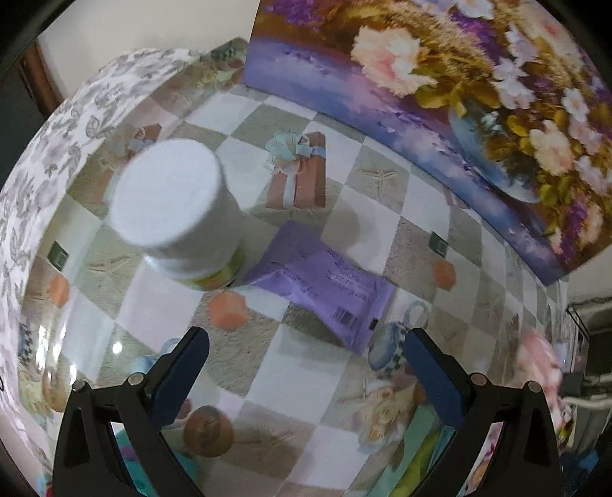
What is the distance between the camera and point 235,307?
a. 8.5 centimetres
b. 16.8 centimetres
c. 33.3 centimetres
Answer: b. 16.8 centimetres
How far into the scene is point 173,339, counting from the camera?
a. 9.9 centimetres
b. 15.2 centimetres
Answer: b. 15.2 centimetres
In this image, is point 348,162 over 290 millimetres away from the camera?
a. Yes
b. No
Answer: b. No
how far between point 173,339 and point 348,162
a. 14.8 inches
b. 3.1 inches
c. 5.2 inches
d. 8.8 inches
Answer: d. 8.8 inches
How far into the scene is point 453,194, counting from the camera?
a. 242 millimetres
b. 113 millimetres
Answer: a. 242 millimetres
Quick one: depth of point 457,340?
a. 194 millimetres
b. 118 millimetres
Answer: a. 194 millimetres
